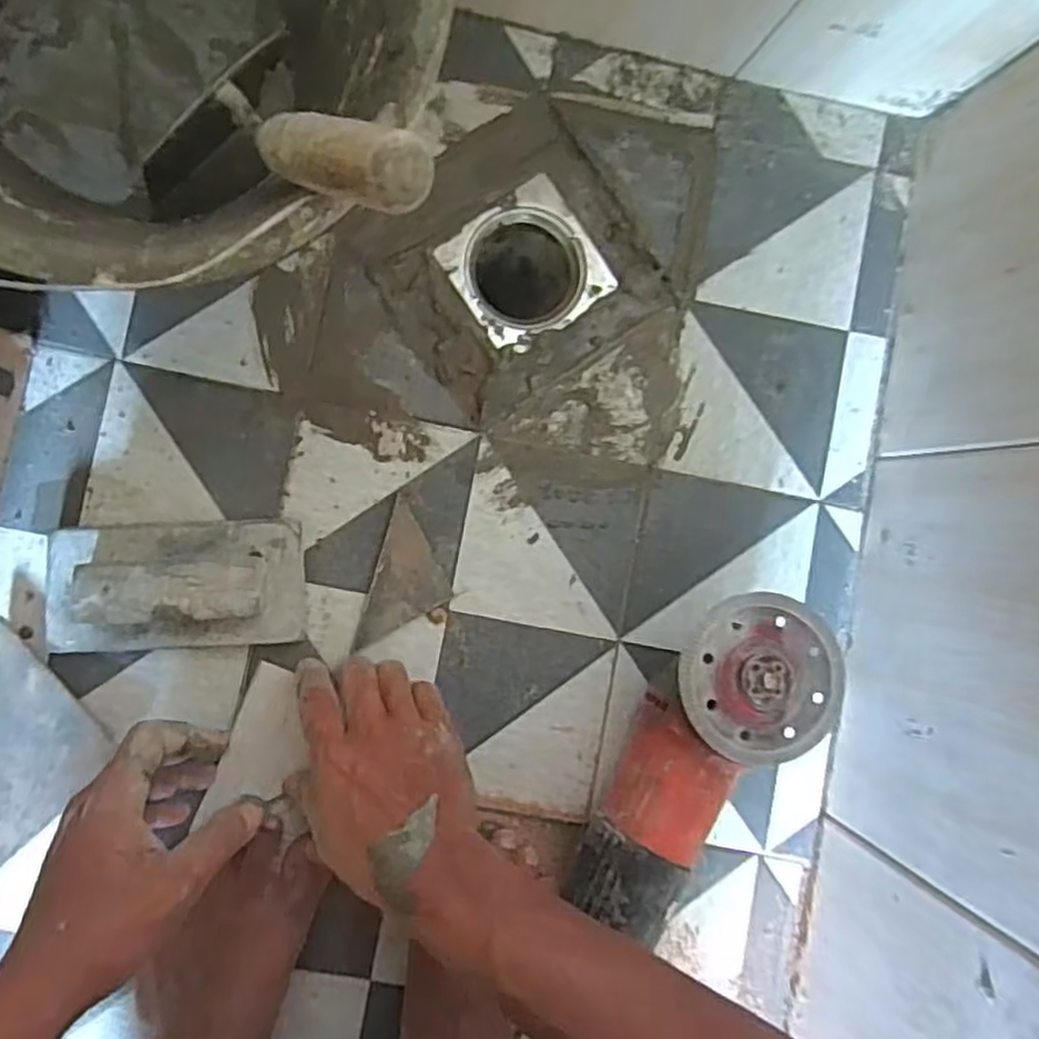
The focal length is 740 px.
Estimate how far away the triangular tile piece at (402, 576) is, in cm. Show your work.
Edges: (404, 496), (358, 652)
Actual size ~ 11.1 cm
Size in the image = sqrt((404 - 358)**2 + (652 - 496)**2) = 163 px
Depth = focal length * actual size / size in the image = 740 * 11.1 / 163 = 50.4 cm
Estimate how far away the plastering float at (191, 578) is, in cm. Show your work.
Edges: (47, 593), (306, 582)
Actual size ~ 16.5 cm
Size in the image = sqrt((306 - 47)**2 + (593 - 582)**2) = 259 px
Depth = focal length * actual size / size in the image = 740 * 16.5 / 259 = 47.1 cm
